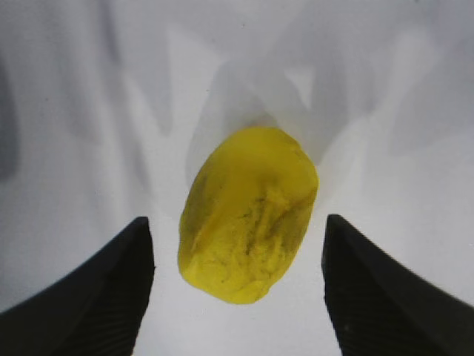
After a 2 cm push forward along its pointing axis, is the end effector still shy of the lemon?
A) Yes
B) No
B)
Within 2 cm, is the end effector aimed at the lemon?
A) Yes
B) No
A)
